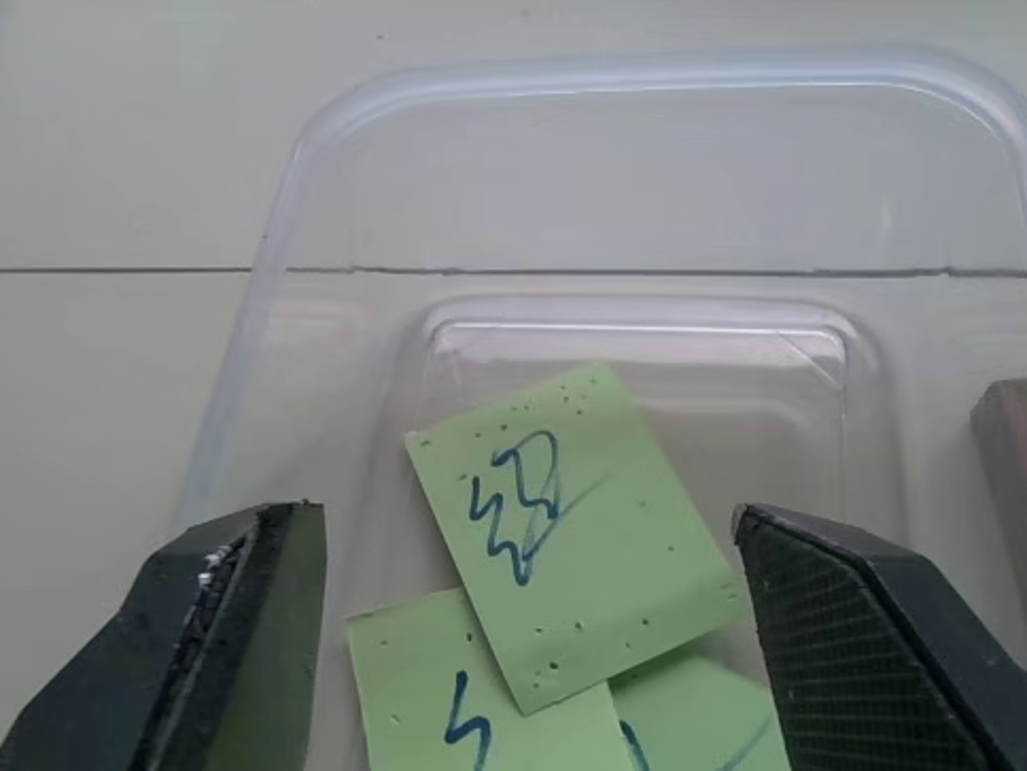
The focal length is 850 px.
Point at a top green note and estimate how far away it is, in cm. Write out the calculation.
Position in the image: (573, 529)
Edge pixels: (462, 577), (680, 483)
Apparent size = √((680 - 462)² + (577 - 483)²) = 237 px
Real size ≈ 4.9 cm
Depth = focal length × real size / apparent size = 850 × 4.9 / 237 = 17.6 cm
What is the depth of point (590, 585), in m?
0.167
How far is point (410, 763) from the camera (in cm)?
15.6
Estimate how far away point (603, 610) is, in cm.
16.4
